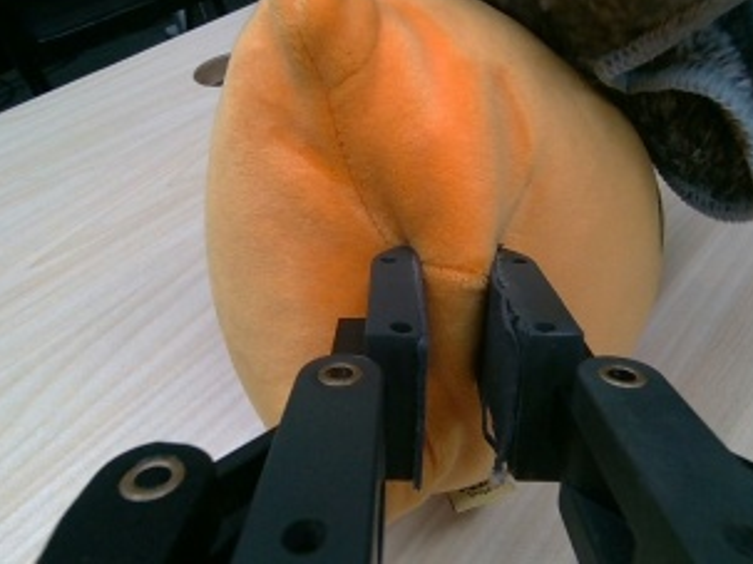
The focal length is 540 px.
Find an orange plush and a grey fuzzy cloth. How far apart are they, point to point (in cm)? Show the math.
Orange plush: at (416, 135), depth ≈ 9.3 cm
Grey fuzzy cloth: at (721, 50), depth ≈ 11.5 cm
Difference in the image plane ≈ 7.0 cm
Depth difference = 11.5 − 9.3 = 2.2 cm
Straight-line distance = √(difference in the image plane² + depth difference²) = √(7.0² + 2.2²) = 7.3 cm
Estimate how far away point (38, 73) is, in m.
1.166
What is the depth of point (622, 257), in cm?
12.3
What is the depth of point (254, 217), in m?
0.099
